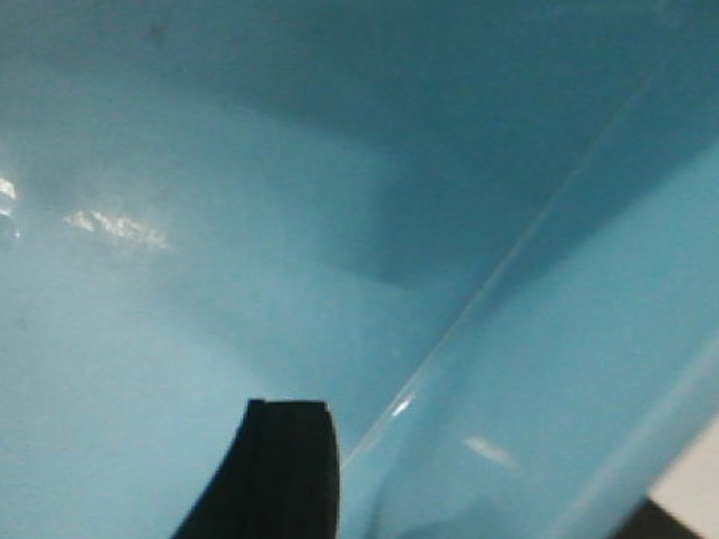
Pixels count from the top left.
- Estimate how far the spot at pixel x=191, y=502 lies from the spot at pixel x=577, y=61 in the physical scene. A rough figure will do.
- 0.12 m or so.
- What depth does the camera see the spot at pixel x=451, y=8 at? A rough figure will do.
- It's roughly 0.13 m from the lens.
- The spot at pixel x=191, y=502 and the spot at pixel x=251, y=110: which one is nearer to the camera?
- Should be the spot at pixel x=251, y=110.
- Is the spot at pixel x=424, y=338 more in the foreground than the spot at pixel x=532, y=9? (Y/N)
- N
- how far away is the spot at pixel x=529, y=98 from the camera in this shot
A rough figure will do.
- Roughly 0.13 m.
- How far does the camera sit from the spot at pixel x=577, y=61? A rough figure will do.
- Roughly 0.13 m.
